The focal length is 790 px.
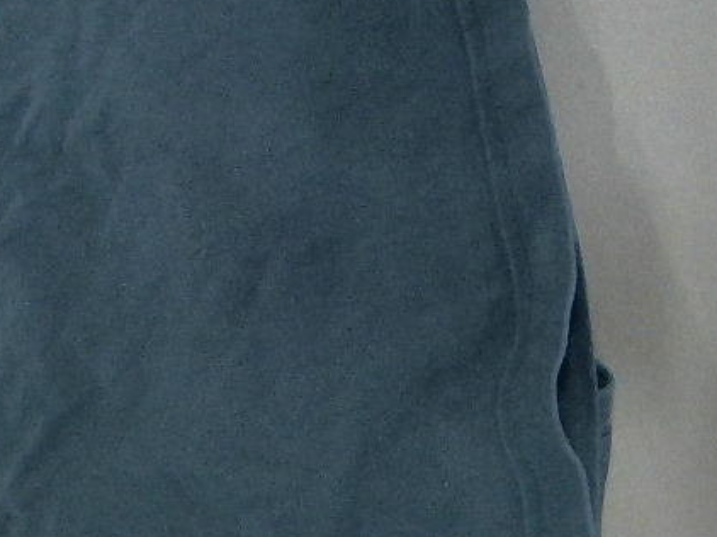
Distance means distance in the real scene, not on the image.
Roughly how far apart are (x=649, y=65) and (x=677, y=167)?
0.105 ft

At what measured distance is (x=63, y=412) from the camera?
33.9 cm

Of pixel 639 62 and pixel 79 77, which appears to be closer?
pixel 639 62

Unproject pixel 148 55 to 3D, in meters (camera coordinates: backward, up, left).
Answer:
(-0.313, 0.086, 0.084)

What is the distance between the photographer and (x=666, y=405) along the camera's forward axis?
243 mm

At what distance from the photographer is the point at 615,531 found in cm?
25.0

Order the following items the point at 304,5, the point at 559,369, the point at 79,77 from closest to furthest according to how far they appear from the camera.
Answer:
the point at 559,369, the point at 304,5, the point at 79,77

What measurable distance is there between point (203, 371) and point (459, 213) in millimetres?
119

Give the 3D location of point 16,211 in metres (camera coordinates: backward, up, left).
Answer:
(-0.342, 0.026, 0.153)

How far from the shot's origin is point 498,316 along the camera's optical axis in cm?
25.6

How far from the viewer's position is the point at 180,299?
308 millimetres

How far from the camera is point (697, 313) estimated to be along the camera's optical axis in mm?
240

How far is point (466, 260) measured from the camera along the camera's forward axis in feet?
0.851

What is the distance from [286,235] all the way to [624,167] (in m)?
0.115

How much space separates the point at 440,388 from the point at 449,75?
10.3 cm

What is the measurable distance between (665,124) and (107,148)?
8.29 inches

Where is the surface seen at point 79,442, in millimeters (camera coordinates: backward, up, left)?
(-335, -76, 122)

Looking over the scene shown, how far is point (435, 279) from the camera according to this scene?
263mm

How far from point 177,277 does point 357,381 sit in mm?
87

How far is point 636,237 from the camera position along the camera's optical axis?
9.72 inches

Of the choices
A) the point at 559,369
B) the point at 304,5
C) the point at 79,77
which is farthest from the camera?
the point at 79,77

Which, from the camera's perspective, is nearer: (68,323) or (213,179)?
(213,179)

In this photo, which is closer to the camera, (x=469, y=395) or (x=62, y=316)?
(x=469, y=395)
